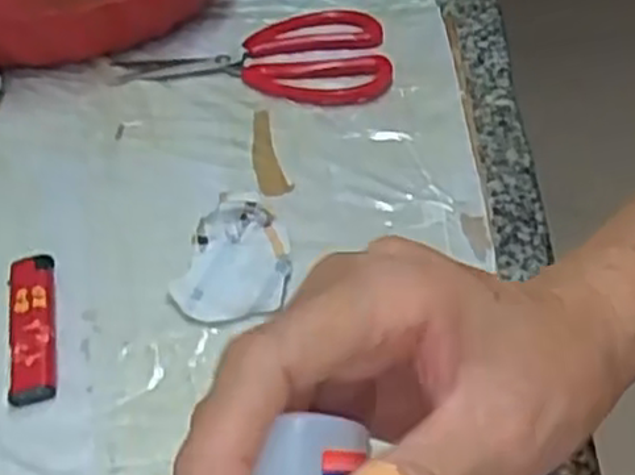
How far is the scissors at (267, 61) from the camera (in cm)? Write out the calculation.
Edges: (110, 64), (392, 64)
True size across the view ≈ 17.2 cm
Size in pixels = 392 - 110 = 282 px
Focal length ≈ 870 px
Depth = focal length · true size / size in pixels = 870 · 17.2 / 282 = 53.1 cm
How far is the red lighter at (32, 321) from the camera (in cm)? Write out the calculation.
Edges: (32, 256), (32, 404)
True size across the view ≈ 6.4 cm
Size in pixels = 404 - 256 = 148 px
Depth = focal length · true size / size in pixels = 870 · 6.4 / 148 = 37.6 cm
